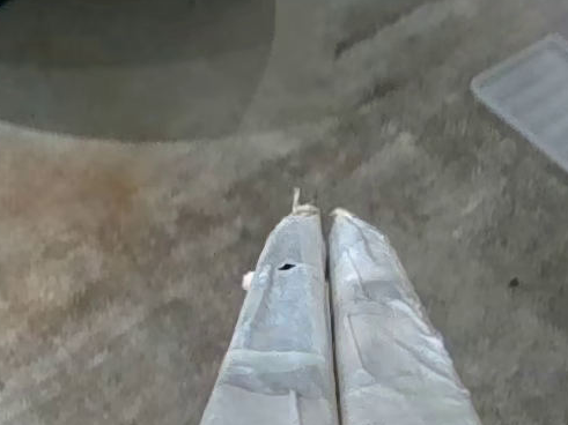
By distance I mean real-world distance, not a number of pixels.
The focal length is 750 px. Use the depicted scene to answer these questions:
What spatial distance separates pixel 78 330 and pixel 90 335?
1.5cm

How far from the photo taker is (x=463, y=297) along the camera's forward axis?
2.789 feet

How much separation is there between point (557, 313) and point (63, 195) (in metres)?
0.592

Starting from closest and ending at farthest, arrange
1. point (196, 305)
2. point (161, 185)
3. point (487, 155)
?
1. point (196, 305)
2. point (161, 185)
3. point (487, 155)

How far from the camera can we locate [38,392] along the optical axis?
74.2 centimetres

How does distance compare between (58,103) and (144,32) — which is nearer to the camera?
(58,103)

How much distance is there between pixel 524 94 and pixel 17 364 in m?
0.746

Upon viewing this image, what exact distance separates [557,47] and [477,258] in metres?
0.408

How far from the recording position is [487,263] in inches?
34.69

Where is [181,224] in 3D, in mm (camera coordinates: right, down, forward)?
(-123, 15, 883)

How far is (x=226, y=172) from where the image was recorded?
93.4 cm

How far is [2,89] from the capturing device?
39.19 inches

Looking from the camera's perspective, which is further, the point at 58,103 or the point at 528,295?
the point at 58,103

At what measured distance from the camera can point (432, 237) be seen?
0.898 meters

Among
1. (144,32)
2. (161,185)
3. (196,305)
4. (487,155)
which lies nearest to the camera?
(196,305)

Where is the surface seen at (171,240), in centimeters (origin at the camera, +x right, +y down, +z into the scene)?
(-13.2, 3.4, 86.8)

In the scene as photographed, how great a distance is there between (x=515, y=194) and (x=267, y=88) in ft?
1.156

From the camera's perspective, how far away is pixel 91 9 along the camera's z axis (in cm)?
110.2

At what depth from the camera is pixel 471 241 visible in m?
0.898

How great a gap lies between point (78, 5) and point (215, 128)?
1.036ft

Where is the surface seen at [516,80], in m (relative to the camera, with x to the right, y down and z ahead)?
(0.321, -0.182, 1.069)

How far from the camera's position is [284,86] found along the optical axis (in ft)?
3.393
